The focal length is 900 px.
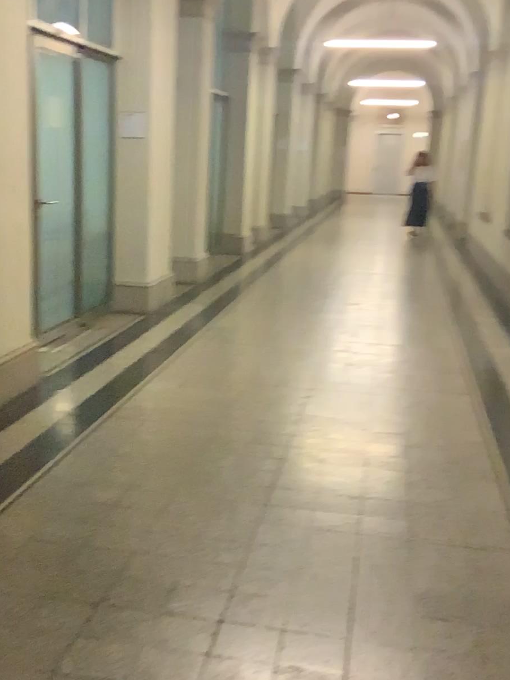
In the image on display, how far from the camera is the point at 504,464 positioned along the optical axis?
4.42 m

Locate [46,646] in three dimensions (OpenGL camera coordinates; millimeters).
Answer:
(-611, -900, -2591)

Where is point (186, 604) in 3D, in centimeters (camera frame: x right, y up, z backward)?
(-22, -86, -290)

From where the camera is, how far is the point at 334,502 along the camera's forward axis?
382cm

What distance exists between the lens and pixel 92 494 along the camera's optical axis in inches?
149

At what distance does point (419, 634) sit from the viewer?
2.80 m

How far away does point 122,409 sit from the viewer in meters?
4.91

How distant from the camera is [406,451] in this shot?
451 centimetres

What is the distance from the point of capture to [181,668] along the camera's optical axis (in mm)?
2526

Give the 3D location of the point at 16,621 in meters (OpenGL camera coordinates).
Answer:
(-0.73, -0.87, -2.72)

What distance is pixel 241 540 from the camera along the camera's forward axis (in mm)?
3404

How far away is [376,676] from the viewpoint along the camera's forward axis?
8.38 feet
